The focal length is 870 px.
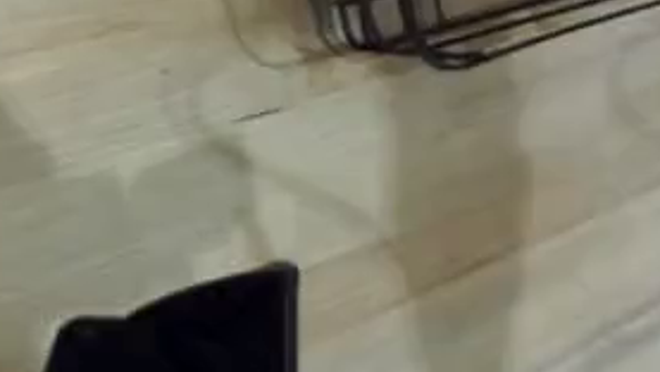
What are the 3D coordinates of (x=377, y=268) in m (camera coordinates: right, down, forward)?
(0.028, 0.049, 0.517)

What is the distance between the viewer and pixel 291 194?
481 mm

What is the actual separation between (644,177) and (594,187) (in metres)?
0.054

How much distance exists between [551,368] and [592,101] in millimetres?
187

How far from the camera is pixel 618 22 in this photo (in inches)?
24.42

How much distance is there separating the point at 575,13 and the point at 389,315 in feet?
0.806

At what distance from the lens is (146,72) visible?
432 millimetres

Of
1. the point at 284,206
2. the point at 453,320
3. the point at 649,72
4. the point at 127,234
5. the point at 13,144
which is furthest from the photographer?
the point at 649,72

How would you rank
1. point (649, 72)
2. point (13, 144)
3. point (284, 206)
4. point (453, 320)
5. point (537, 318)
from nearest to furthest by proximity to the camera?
point (13, 144) → point (284, 206) → point (453, 320) → point (537, 318) → point (649, 72)

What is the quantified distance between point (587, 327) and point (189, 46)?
1.160ft

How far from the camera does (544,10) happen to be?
57.9 centimetres

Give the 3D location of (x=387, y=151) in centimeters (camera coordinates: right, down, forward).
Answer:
(3.4, -2.0, 51.6)

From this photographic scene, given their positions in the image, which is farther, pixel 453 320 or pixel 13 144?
pixel 453 320

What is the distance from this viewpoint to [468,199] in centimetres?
55.3

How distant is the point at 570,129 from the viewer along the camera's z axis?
600 millimetres

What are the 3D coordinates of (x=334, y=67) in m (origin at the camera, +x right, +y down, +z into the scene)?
(0.003, -0.066, 0.493)

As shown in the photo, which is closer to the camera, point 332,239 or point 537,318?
point 332,239

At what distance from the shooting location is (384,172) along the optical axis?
515 millimetres

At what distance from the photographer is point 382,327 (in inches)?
20.48

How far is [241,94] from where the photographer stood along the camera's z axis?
0.461 m

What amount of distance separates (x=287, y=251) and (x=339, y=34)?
0.126 metres

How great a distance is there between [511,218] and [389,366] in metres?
0.130

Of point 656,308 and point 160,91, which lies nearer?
point 160,91
